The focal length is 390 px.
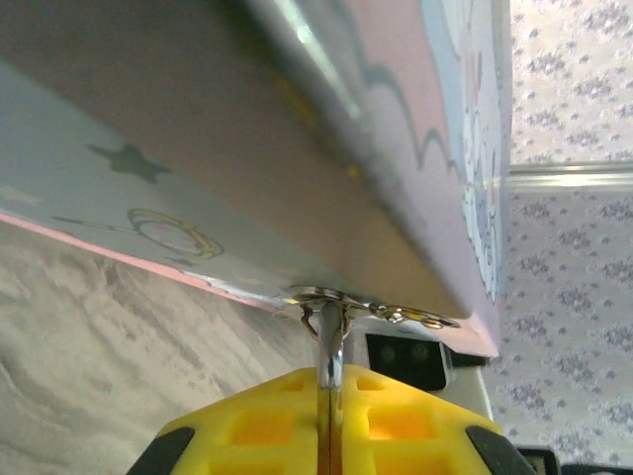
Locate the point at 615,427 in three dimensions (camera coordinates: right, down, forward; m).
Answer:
(0.430, 0.276, 0.561)

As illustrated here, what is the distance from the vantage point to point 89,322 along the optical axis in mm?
86

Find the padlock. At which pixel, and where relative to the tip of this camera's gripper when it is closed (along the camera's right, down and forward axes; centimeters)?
(331, 341), offset (0.1, -1.7, -2.4)

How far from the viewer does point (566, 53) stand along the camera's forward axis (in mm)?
547

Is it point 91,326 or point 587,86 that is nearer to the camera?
point 91,326

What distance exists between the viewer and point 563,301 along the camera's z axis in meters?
0.664

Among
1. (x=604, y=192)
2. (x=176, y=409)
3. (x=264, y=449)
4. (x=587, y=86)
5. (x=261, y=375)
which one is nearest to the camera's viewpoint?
(x=264, y=449)

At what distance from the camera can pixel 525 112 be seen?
2.145ft

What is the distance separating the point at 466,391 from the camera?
18.6cm

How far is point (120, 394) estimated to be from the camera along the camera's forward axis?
94 millimetres

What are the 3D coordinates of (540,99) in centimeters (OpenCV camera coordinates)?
(35.6, -22.5, 62.5)

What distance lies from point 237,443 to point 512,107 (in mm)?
726

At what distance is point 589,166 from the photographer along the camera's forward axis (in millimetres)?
722

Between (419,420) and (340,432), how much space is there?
1.5 cm

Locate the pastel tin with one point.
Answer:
(199, 148)

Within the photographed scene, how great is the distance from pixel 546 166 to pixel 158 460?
858mm

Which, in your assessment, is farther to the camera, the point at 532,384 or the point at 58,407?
the point at 532,384

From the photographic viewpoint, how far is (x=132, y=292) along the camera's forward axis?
9.5cm
